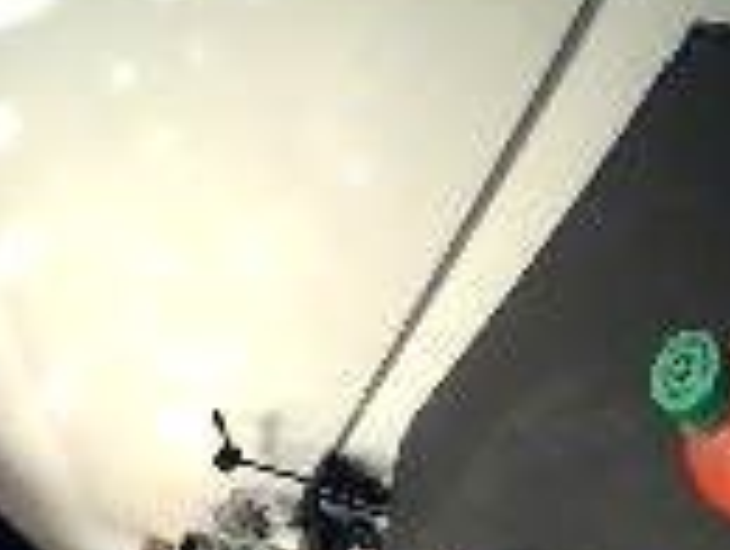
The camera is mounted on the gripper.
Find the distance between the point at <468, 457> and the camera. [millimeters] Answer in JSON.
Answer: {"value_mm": 735}
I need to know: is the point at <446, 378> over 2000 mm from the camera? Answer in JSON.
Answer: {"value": false}
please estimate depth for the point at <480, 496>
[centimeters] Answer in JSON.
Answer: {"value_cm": 62.1}
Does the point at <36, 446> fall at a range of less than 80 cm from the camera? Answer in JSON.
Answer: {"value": false}
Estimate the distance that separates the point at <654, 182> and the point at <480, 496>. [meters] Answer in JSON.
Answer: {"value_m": 0.541}
